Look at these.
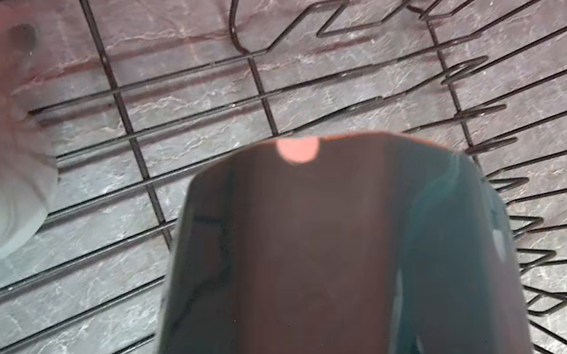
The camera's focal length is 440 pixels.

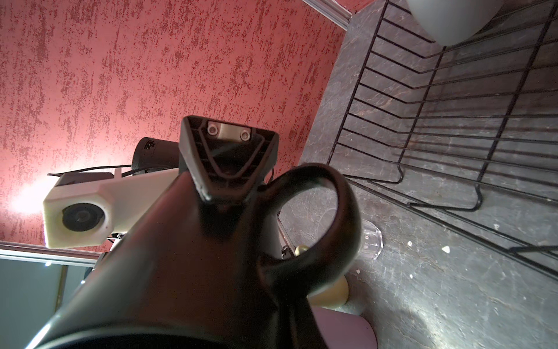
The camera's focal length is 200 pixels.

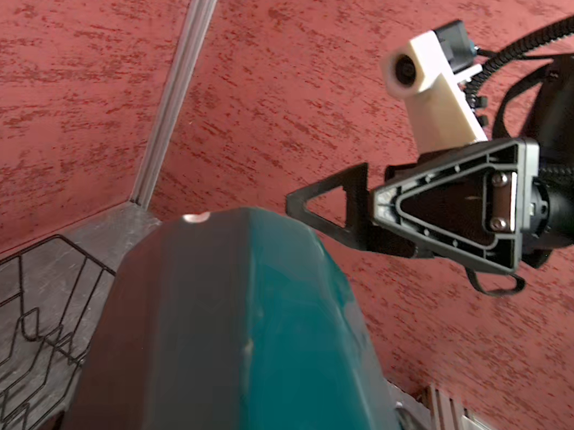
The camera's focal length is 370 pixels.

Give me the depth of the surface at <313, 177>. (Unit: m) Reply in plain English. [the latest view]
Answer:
From where the picture was taken, the surface at <313, 177> is about 0.742 metres away.
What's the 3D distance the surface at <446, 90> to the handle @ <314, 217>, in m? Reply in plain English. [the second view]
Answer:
The surface at <446, 90> and the handle @ <314, 217> are 0.383 metres apart.
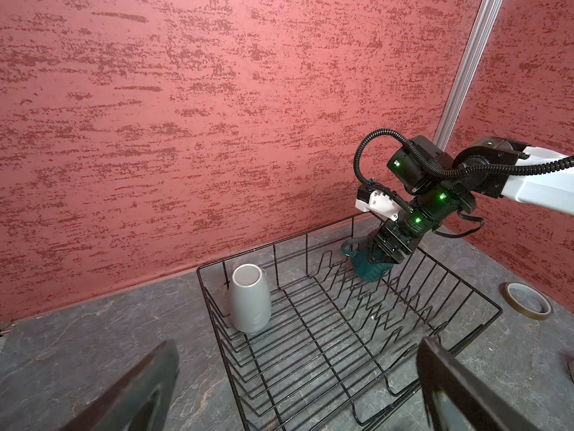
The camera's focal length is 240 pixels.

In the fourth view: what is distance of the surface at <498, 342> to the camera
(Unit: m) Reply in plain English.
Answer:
The estimated depth of the surface at <498, 342> from the camera is 0.486 metres.
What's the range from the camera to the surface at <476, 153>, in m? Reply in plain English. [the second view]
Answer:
From where the picture was taken, the surface at <476, 153> is about 0.260 metres away.
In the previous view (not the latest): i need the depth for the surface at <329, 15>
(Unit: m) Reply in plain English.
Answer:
The camera is separated from the surface at <329, 15> by 0.661 metres.
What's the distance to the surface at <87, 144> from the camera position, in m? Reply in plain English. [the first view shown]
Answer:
The distance from the camera to the surface at <87, 144> comes out to 0.274 metres.
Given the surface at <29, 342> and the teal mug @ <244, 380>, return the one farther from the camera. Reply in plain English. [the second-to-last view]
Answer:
Of the surface at <29, 342> and the teal mug @ <244, 380>, the one with the larger depth is the surface at <29, 342>.
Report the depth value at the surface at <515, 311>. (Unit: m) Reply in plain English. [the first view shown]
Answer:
The range from the camera to the surface at <515, 311> is 0.077 metres.
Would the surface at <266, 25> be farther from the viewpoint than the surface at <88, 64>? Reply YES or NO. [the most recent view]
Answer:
YES
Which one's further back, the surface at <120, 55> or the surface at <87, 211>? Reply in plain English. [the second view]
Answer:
Of the surface at <120, 55> and the surface at <87, 211>, the one with the larger depth is the surface at <120, 55>.
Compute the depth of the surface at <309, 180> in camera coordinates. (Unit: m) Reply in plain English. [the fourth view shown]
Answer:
From the lens, the surface at <309, 180> is about 0.654 metres away.
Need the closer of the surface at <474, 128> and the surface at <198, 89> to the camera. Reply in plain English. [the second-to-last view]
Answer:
In the depth comparison of the surface at <474, 128> and the surface at <198, 89>, the closer one is the surface at <474, 128>.
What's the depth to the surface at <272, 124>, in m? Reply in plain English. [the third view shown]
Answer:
The scene depth at the surface at <272, 124> is 0.731 metres.
